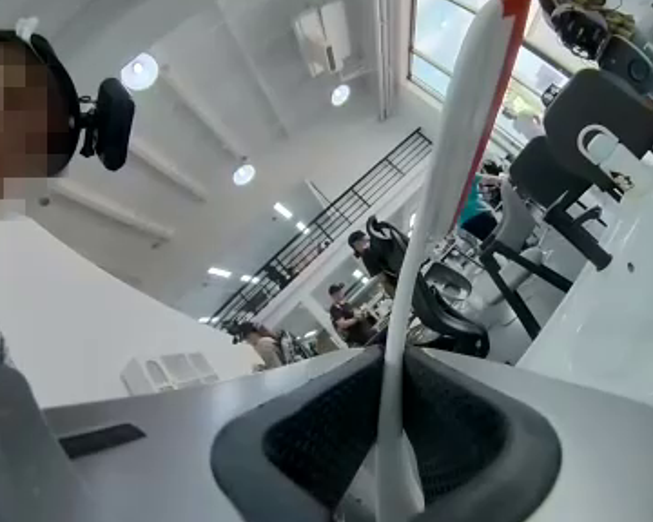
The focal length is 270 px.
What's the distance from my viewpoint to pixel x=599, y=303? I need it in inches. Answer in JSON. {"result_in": 14.2}
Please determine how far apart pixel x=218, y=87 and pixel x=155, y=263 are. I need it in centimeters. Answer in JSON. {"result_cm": 392.2}
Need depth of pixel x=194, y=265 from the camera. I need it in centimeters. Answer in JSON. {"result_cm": 598.9}
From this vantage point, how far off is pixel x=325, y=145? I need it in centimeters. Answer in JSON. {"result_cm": 592.6}
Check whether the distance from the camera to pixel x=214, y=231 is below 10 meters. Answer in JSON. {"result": true}
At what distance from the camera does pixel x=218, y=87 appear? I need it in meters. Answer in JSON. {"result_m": 4.116}
